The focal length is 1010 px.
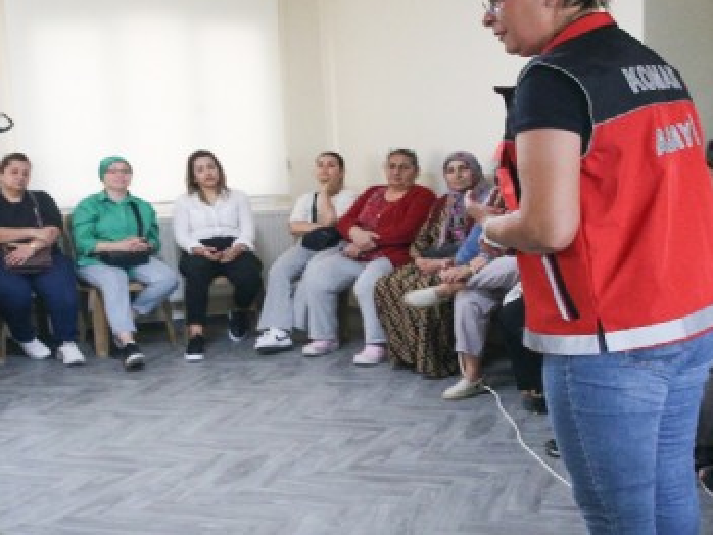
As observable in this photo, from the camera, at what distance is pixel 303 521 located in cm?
312

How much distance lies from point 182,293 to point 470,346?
2494 mm

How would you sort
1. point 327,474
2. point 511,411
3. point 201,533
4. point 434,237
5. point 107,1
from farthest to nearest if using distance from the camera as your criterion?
point 107,1 > point 434,237 > point 511,411 > point 327,474 > point 201,533

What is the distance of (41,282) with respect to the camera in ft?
19.0

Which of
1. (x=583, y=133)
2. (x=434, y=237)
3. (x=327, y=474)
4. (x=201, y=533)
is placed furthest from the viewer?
(x=434, y=237)

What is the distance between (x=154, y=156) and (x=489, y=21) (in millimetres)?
5242

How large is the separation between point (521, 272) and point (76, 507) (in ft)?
6.80

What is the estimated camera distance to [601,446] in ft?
5.84

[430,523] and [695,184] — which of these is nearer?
[695,184]

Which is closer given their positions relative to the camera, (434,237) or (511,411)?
(511,411)

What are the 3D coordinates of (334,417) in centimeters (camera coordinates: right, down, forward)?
(-10, 65, 437)

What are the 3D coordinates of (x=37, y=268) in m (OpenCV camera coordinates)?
(-1.89, 0.00, 5.84)

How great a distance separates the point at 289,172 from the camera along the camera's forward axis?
737 cm

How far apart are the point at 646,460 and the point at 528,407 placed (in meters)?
2.59

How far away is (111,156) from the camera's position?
6.64m

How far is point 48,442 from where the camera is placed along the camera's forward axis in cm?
411

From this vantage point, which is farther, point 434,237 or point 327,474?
point 434,237

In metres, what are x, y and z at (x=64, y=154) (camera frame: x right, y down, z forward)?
(-1.92, -0.75, 6.54)

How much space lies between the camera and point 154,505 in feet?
10.9

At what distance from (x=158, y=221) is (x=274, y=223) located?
852mm

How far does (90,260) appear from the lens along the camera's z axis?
19.9ft

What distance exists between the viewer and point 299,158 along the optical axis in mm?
7420

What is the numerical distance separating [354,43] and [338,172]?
1.15 metres
